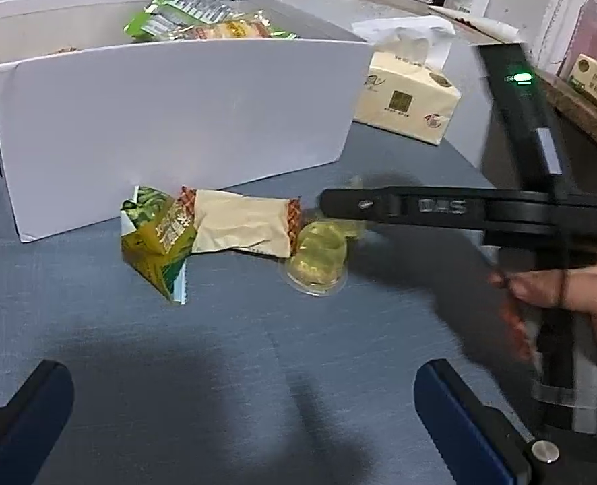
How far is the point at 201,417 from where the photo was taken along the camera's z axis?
18.1 centimetres

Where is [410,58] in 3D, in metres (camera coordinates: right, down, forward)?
(0.138, -0.216, 0.447)

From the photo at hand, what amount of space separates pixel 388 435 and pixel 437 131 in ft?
1.235

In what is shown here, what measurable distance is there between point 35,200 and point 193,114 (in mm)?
112

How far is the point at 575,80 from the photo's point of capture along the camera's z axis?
0.665 meters

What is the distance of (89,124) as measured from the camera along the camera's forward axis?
0.202m

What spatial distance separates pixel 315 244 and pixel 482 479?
0.634 ft

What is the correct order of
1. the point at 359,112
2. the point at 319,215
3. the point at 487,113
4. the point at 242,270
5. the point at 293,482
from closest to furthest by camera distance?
the point at 293,482
the point at 242,270
the point at 319,215
the point at 359,112
the point at 487,113

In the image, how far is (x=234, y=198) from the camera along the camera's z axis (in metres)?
0.282

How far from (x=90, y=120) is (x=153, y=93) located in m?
0.039

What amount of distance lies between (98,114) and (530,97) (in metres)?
0.229

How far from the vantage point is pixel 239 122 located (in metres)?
0.276

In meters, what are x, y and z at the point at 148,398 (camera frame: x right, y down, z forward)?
(-0.070, 0.075, 0.179)

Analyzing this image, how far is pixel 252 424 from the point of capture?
185 millimetres

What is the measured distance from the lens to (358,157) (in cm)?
40.5

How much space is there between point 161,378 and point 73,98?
0.153m

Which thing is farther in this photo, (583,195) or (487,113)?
(487,113)

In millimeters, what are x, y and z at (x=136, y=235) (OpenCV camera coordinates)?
(-88, -4, 214)

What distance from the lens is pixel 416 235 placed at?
33.7cm

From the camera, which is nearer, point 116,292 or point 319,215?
point 116,292

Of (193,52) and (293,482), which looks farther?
(193,52)

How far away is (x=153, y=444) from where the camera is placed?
0.536 ft

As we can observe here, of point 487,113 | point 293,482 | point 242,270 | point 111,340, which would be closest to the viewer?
point 293,482
